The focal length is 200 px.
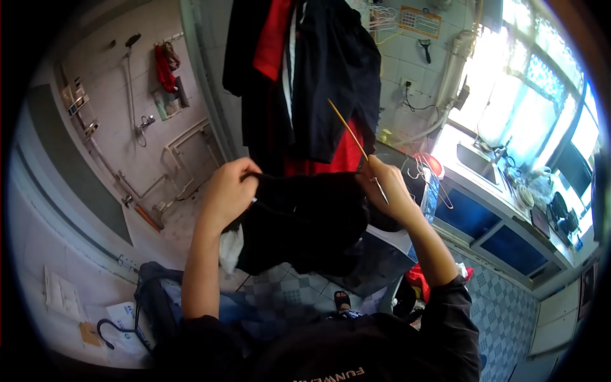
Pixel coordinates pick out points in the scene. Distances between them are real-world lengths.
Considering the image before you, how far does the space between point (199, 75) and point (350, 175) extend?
50.4 cm

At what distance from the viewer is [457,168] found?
105.7 cm

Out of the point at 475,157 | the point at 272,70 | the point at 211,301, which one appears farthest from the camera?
the point at 475,157

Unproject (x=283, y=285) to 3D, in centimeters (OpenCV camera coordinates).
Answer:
(-18.6, 63.9, 130.8)

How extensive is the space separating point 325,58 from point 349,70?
0.261 ft

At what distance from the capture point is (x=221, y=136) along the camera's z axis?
1.969ft

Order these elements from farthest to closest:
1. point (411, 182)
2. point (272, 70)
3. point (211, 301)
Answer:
point (411, 182), point (272, 70), point (211, 301)

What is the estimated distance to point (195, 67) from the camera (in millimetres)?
398

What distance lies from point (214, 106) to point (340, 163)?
42.1 cm

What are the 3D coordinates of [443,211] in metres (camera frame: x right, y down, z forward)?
(1.082, 0.122, 1.311)

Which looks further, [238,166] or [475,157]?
[475,157]

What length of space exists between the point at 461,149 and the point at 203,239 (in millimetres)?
1642

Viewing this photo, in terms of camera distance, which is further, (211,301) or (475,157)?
(475,157)

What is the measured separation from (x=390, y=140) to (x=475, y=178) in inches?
28.73

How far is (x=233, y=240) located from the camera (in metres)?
0.328

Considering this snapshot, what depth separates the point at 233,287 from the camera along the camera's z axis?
52.35 inches

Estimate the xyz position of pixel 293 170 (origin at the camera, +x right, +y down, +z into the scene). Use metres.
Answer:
(-0.039, -0.065, 0.498)

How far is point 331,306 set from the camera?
4.001 ft

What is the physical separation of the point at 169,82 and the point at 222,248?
5.372ft

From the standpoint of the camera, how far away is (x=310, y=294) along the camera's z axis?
1.285 m

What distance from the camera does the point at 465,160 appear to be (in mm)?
1084

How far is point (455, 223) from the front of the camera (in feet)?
4.307
